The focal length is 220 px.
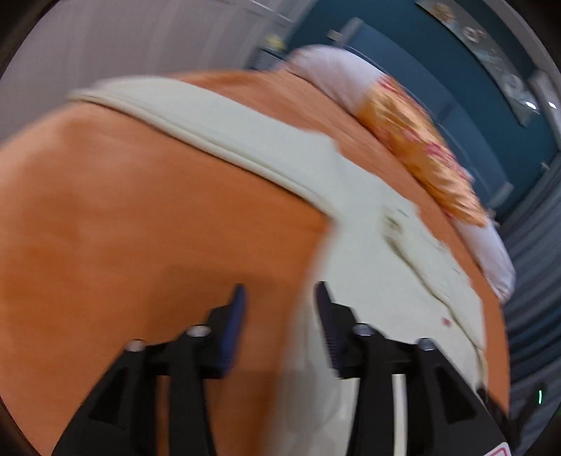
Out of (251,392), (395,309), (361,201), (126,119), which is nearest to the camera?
(251,392)

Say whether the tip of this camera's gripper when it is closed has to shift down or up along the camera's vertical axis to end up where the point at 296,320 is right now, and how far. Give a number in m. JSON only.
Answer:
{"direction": "down", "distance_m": 0.024}

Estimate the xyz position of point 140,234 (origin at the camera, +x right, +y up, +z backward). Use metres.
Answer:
(-0.089, 0.001, -0.116)

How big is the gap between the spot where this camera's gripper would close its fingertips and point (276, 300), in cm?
1.7

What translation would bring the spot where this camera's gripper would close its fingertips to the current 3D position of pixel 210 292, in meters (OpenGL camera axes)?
(-0.042, 0.001, 0.008)

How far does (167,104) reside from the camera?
7.19 inches

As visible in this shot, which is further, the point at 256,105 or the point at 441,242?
the point at 441,242

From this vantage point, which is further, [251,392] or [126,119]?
[126,119]

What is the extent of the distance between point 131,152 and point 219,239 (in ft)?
0.359

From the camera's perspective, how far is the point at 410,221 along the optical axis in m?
0.370

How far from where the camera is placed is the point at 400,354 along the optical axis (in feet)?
0.225

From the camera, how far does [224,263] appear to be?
139mm

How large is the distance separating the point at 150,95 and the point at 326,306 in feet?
0.886

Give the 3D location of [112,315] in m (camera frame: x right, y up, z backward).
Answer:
(-0.089, -0.042, -0.083)

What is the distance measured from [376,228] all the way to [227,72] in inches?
15.70

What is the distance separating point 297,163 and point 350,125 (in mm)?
483

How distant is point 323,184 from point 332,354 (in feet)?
0.648

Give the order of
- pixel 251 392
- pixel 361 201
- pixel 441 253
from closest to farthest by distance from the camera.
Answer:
pixel 251 392 → pixel 361 201 → pixel 441 253

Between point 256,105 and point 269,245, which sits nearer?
point 269,245

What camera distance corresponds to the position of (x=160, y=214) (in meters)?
0.131

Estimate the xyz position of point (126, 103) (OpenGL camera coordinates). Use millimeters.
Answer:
(-165, 141, -154)

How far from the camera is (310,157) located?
25.8cm

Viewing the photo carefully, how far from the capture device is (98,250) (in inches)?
3.71

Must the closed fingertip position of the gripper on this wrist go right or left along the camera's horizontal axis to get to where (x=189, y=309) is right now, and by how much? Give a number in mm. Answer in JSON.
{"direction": "left", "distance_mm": 52}

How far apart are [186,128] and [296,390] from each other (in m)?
0.236

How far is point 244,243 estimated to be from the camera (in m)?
0.156

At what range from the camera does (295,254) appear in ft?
0.579
